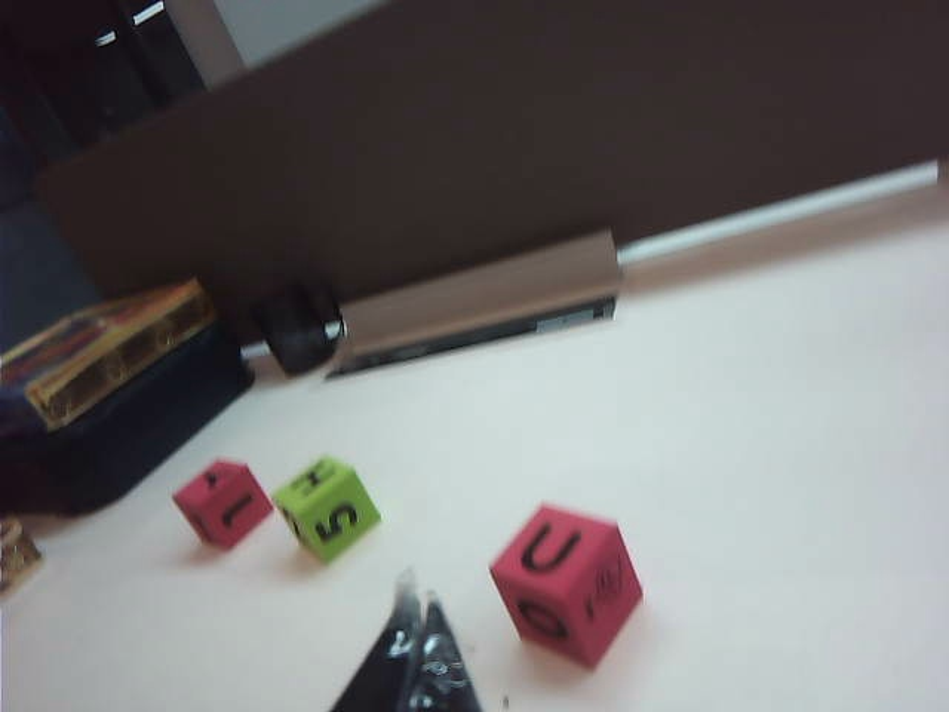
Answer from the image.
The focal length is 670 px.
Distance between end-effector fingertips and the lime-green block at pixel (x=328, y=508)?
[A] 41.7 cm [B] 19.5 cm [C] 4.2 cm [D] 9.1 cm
[A]

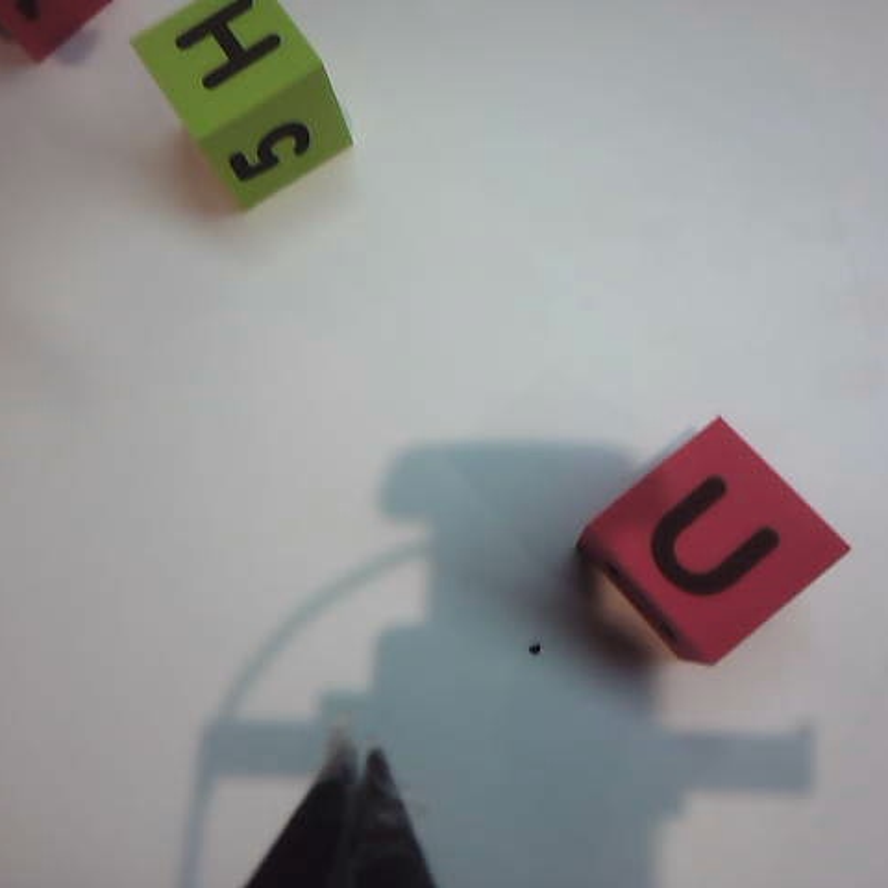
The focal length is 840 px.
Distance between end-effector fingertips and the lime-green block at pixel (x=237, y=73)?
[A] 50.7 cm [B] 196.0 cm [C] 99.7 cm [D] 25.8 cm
[D]

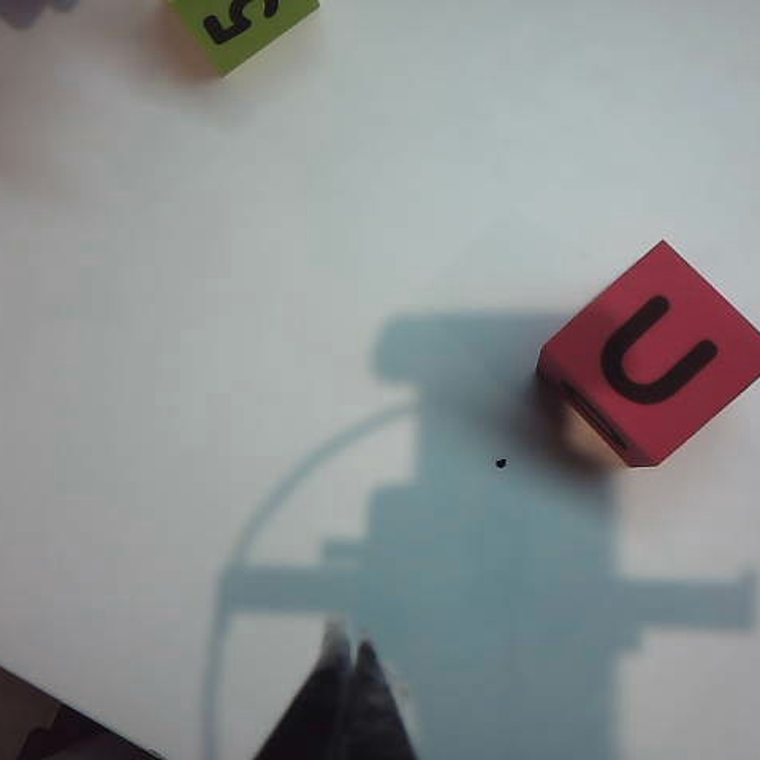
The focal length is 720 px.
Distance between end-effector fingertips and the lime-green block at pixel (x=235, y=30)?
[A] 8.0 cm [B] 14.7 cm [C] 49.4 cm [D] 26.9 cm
[D]

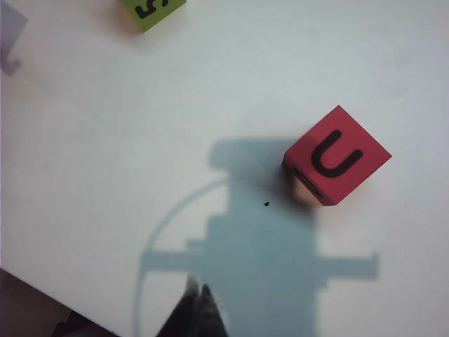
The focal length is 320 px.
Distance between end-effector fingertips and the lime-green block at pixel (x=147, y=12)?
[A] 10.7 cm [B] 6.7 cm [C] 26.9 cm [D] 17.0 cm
[C]

